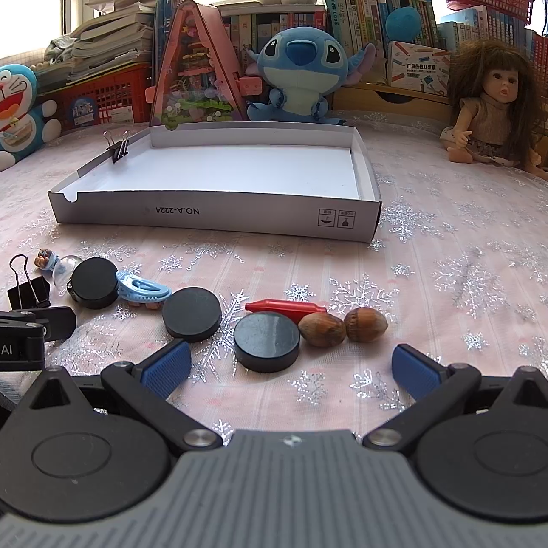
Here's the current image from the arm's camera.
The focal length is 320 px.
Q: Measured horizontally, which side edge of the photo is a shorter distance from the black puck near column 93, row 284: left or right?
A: left
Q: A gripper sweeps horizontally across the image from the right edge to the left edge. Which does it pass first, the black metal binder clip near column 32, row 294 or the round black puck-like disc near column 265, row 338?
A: the round black puck-like disc
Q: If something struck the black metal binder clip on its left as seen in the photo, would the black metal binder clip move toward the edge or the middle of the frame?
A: the middle
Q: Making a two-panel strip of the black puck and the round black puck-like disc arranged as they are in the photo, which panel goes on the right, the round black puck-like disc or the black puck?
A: the round black puck-like disc
